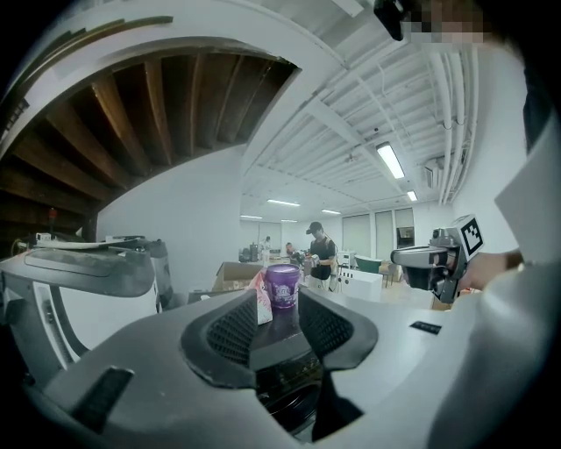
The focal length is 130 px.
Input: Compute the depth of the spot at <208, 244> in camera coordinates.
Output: about 1.428 meters
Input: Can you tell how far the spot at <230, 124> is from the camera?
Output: about 1.173 meters
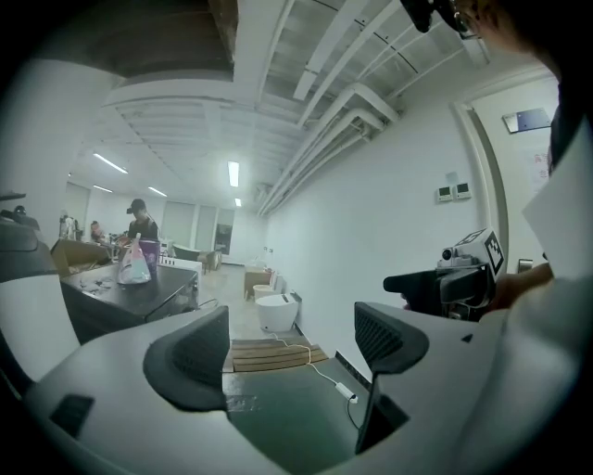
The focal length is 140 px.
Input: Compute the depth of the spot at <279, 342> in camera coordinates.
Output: about 1.486 meters
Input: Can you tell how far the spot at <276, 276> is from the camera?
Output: about 2.845 meters
